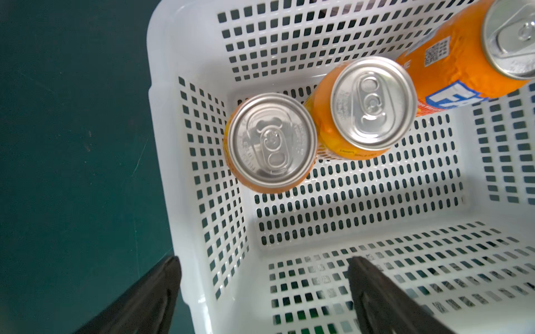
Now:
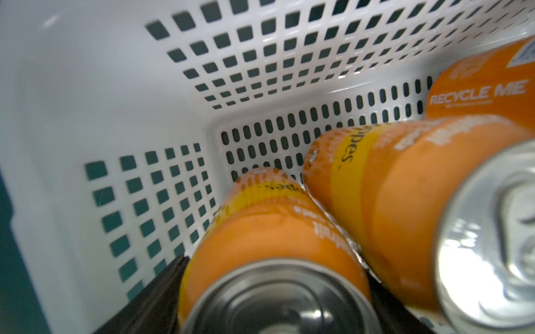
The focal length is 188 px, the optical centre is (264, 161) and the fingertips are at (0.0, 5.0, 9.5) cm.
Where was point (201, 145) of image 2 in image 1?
[224, 104]
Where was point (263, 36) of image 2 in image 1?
[271, 28]
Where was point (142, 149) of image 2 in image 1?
[198, 85]
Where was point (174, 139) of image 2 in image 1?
[212, 90]
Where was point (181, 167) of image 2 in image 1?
[214, 109]
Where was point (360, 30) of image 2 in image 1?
[323, 32]
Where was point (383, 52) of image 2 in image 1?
[341, 50]
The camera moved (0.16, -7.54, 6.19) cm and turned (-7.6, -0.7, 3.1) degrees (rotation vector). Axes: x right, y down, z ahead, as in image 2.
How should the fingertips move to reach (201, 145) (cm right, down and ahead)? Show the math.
Match in image 1: (224, 104)
Lens distortion: small
Without the rotation = (224, 104) rotated by (7.6, 0.7, -3.1) degrees = (221, 78)
Shift in y = 78 - 145 = -67 px
Pixels from centre = 78 - 161 = -83 px
Depth = (focal length × move down - pixels from centre × move ahead) / shift = (188 × (-7.54) - (-83) × 6.19) / (-67) = (-1417.52 - (-513.77)) / (-67) = -903.75 / (-67) = 13.5 cm
Right of the camera = (x - centre x) × depth / focal length = (201 - 264) × 13.5 / 188 = -4.5 cm
Down from the camera = (y - centre y) × depth / focal length = (145 - 161) × 13.5 / 188 = -1.1 cm
From the fingertips = (right, down, depth) - fingertips = (-4.5, -1.1, 13.5) - (0.0, 5.0, 9.5) = (-4.5, -6.1, 4.0) cm
Between the fingers? no
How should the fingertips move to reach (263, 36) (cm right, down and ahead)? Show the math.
Match in image 1: (271, 28)
Lens distortion: small, but non-square pixels can throw off triangulation
Depth by eye ≈ 8.4 cm
Right of the camera ≈ 0.0 cm
Down from the camera ≈ -5.3 cm
From the fingertips = (right, down, depth) - fingertips = (0.0, -5.3, 8.4) - (0.0, 5.0, 9.5) = (0.0, -10.3, -1.1) cm
Between the fingers? no
